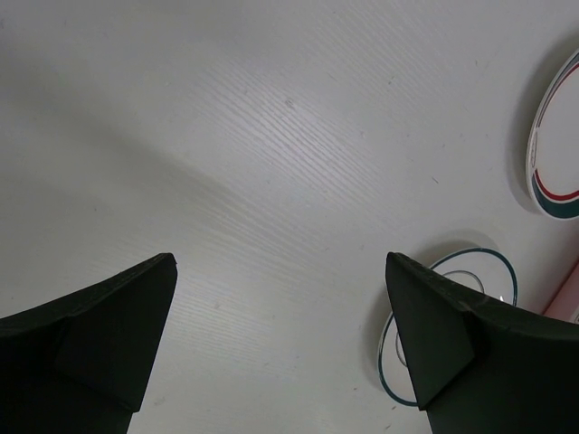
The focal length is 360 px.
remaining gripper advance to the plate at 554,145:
19 centimeters
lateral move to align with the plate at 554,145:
26 centimeters to the right
